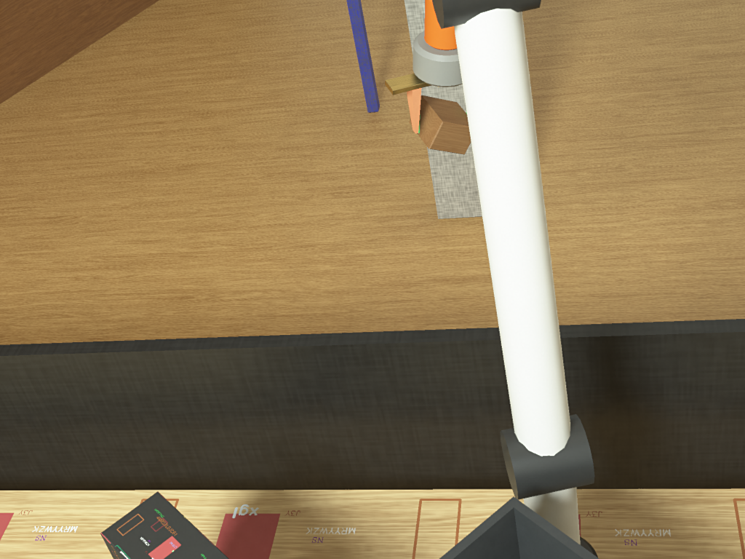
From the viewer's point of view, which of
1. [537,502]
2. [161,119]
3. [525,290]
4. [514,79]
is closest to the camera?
[514,79]

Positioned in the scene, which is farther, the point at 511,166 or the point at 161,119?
the point at 161,119

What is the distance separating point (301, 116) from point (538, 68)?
2.430 ft

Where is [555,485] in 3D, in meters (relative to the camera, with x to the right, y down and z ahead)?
(0.156, 0.176, 0.881)

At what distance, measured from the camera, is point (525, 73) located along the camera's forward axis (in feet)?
2.379

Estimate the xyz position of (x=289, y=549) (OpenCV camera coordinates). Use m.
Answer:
(-0.088, 0.289, 1.102)

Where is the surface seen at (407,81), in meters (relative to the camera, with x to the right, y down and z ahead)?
(0.037, -0.212, 1.101)

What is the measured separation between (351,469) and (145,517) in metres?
0.391

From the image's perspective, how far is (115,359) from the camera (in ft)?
3.918

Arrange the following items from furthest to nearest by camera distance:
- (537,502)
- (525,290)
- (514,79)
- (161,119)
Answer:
(161,119) → (537,502) → (525,290) → (514,79)

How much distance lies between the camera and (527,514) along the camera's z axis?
814 mm

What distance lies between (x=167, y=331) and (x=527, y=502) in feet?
5.385

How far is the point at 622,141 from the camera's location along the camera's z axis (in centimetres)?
275.9

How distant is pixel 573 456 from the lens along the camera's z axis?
87.3 cm

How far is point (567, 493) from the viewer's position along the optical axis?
903mm

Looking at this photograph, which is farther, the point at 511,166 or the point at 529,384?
the point at 529,384

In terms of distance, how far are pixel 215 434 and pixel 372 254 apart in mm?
1330

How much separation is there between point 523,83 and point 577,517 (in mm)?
425

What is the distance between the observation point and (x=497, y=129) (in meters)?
0.733

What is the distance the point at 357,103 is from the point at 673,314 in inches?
52.85

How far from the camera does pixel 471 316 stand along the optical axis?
229.9cm

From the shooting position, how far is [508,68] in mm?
714
